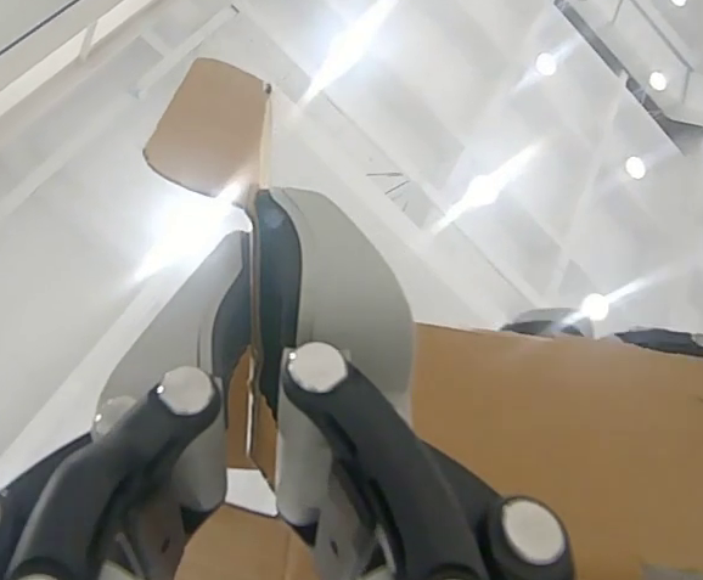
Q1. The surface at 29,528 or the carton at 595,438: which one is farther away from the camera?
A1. the carton at 595,438

